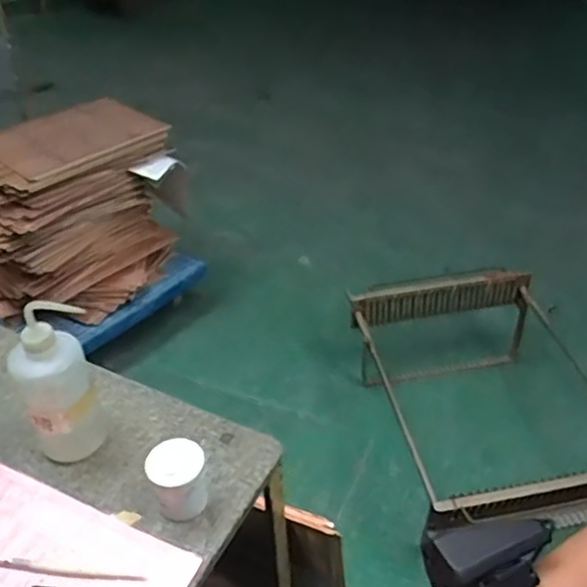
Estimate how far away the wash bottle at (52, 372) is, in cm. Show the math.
Endpoints: (35, 301), (69, 464)
Actual size ≈ 17.4 cm
Size in the image = √((69 - 35)² + (464 - 301)²) = 167 px
Focal length ≈ 650 px
Depth = focal length · actual size / size in the image = 650 · 17.4 / 167 = 67.7 cm
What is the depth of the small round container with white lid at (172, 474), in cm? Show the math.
Endpoints: (176, 437), (176, 521)
Actual size ≈ 8.5 cm
Size in the image = 521 - 437 = 84 px
Depth = focal length · actual size / size in the image = 650 · 8.5 / 84 = 65.8 cm
